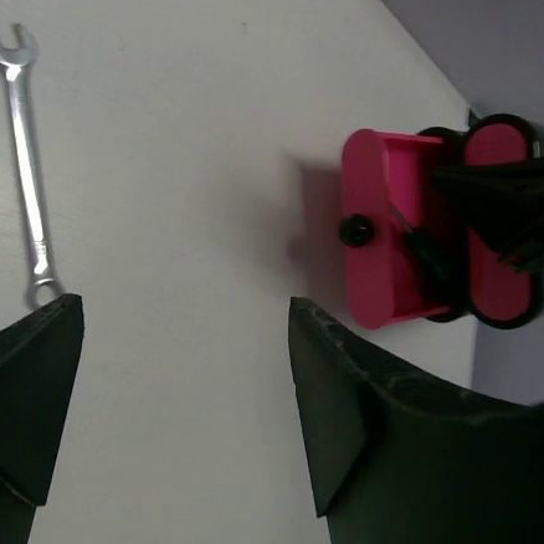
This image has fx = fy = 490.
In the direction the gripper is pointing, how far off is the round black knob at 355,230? 20.1 centimetres.
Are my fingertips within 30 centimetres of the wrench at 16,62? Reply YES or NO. YES.
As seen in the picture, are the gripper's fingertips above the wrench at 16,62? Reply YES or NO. NO.
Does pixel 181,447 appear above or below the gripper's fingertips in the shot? Below.
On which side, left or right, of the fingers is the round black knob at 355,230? Right.
